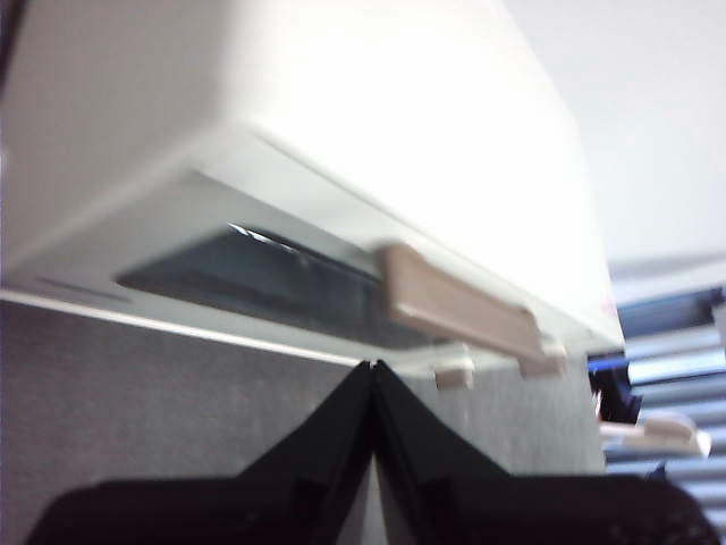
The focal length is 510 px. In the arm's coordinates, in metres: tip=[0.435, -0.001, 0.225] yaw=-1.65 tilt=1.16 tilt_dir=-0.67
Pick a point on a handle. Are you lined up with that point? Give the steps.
Handle: at (459, 308)
Spot straight below the gripper: (16, 478)
Offset right in the picture ≈ 0.081 m
Offset up in the picture ≈ 0.059 m
Picture right, in the arm's axes = (cos(yaw), sin(yaw)) = (cos(-1.65), sin(-1.65)) = (-0.079, -0.997)
Picture up, in the arm's axes = (-sin(yaw), cos(yaw)) = (0.997, -0.079)
Move = offset right × picture right + offset up × picture up = 0.081 × (-0.079, -0.997) + 0.059 × (0.997, -0.079) = (0.052, -0.085) m
New position = tip + move = (0.435, -0.001) + (0.052, -0.085) = (0.487, -0.086) m
Length of the move = √(0.052² + (-0.085)²) = 0.100 m
Lined up (within 0.02 m)? 0.100 ≥ 0.02, so no
